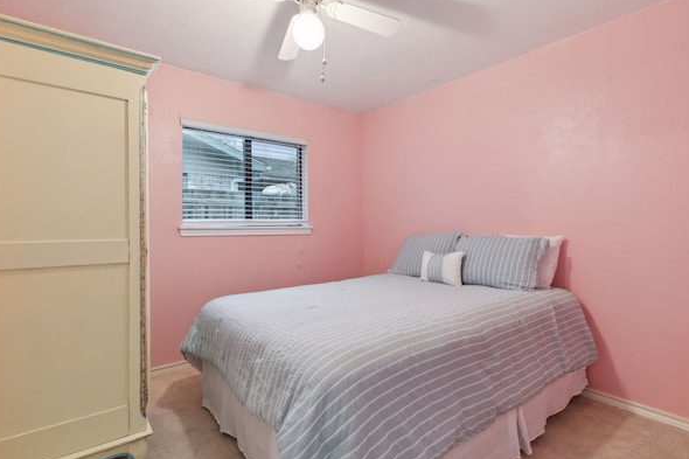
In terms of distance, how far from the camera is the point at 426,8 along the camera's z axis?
1.92 meters

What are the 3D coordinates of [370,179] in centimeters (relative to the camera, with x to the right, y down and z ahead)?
(29, -55, 372)

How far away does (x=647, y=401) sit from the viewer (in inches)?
79.5

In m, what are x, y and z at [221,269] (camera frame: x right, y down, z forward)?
(-1.03, 0.33, 2.84)

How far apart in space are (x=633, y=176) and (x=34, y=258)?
9.75 ft

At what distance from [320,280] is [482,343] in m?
2.11

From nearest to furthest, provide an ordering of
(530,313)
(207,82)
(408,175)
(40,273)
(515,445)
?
(40,273) → (515,445) → (530,313) → (207,82) → (408,175)

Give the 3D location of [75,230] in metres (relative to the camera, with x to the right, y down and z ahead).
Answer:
(-1.02, 0.00, 1.29)

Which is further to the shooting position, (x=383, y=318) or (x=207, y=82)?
(x=207, y=82)

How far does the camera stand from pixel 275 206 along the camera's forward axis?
10.6ft

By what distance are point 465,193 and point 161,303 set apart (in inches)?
101

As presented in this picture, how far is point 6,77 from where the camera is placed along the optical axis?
1.17 metres

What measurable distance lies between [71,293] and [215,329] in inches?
27.4

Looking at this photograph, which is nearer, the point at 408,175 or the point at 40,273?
the point at 40,273

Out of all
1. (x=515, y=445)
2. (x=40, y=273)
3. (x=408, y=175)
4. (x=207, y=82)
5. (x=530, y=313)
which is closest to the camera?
(x=40, y=273)

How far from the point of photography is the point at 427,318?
1.56m

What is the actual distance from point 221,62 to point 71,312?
199 centimetres

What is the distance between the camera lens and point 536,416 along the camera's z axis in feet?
5.67

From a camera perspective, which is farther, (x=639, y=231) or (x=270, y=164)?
(x=270, y=164)

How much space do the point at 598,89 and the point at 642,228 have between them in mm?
899

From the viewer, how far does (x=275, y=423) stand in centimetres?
123

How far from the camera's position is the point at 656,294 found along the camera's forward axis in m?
1.97

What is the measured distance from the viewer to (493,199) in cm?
269
